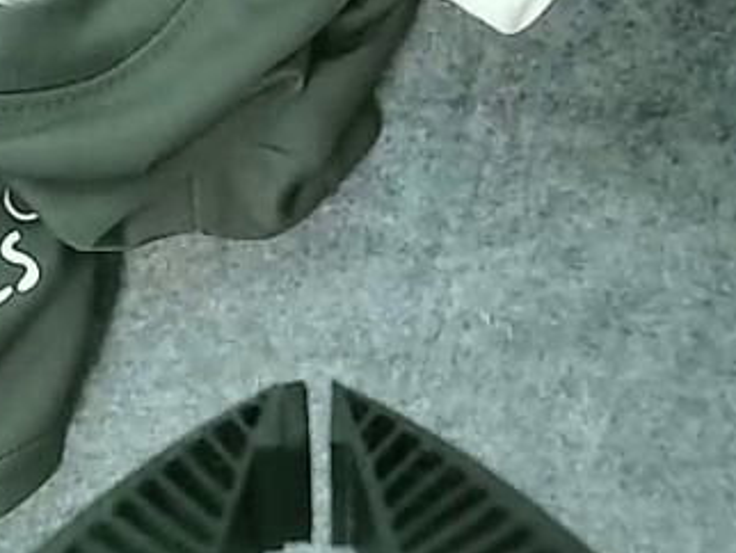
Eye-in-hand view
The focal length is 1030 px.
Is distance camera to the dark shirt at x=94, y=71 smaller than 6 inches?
no
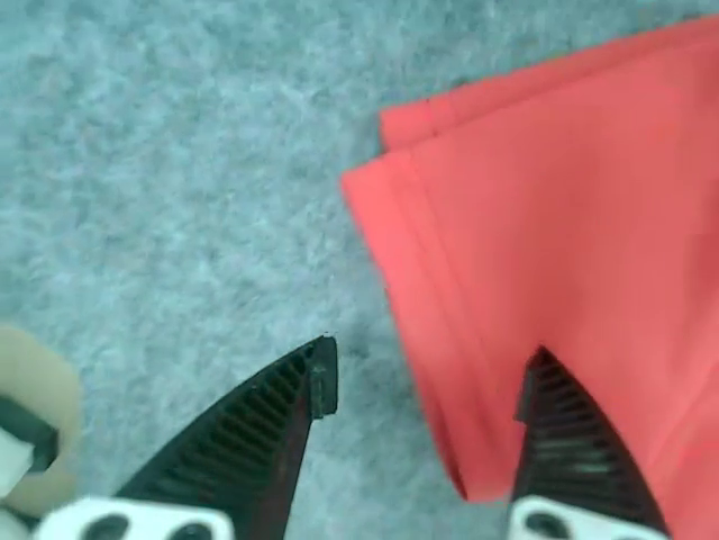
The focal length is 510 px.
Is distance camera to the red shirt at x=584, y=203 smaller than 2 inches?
no
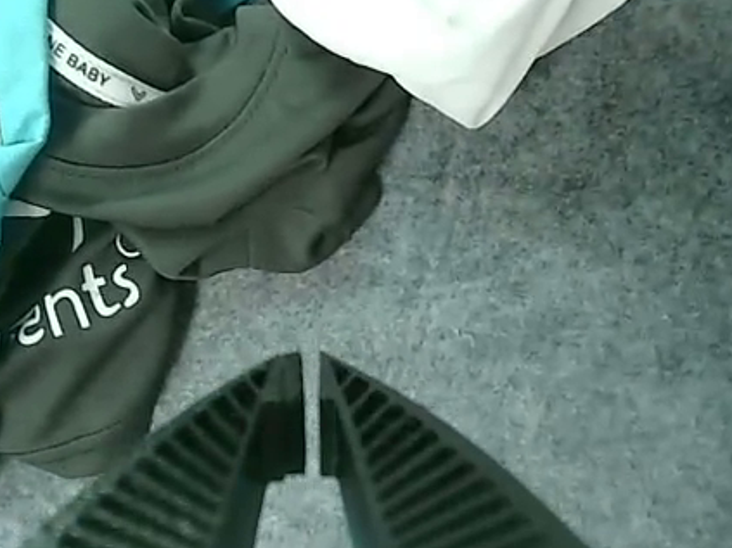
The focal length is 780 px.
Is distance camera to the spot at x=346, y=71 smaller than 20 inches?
yes
